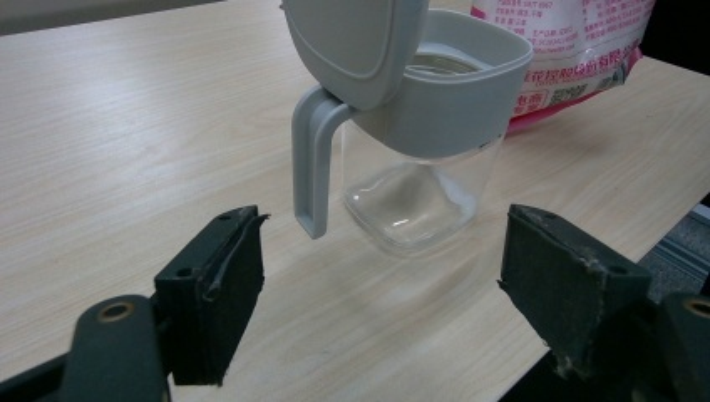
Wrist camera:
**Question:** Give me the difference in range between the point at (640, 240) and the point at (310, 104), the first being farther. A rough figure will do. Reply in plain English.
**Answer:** Around 3 inches deeper.

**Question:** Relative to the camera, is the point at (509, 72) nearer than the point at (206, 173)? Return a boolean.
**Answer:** true

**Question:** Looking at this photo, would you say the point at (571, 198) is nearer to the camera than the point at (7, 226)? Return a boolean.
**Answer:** false

